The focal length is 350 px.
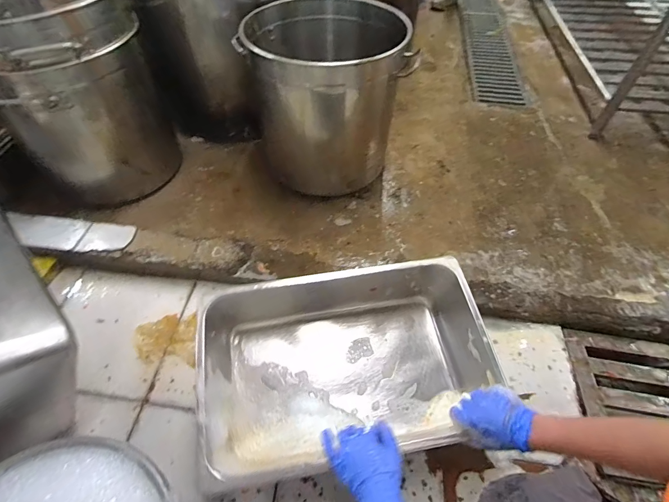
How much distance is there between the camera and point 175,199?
1023 millimetres

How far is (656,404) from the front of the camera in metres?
0.758

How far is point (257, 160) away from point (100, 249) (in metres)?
0.508

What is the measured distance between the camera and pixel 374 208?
3.323 feet

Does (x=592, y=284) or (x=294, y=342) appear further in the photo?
(x=592, y=284)

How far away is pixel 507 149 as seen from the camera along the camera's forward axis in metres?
1.232

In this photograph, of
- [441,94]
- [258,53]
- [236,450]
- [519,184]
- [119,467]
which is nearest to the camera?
[119,467]

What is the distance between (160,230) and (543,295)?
3.220 ft

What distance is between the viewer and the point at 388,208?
101.2 cm

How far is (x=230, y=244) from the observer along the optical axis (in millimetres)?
890

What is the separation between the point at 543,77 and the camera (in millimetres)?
1575

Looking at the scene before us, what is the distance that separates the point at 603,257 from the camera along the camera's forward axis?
3.041ft

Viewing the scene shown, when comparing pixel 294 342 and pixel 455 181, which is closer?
pixel 294 342

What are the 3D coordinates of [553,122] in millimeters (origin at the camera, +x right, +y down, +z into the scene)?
(812, -478, 1305)

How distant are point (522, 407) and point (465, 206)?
617mm

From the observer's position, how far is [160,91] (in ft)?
3.247

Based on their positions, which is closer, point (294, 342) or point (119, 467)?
point (119, 467)

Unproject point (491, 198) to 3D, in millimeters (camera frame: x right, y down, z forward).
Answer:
(466, -157, 1047)

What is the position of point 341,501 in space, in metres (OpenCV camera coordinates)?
(0.011, 0.444, 0.624)

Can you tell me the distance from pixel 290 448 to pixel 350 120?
2.503 ft

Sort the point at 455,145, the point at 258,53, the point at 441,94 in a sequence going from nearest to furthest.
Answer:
the point at 258,53
the point at 455,145
the point at 441,94

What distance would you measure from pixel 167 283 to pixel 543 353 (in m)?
0.922

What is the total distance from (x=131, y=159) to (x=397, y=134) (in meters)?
0.861
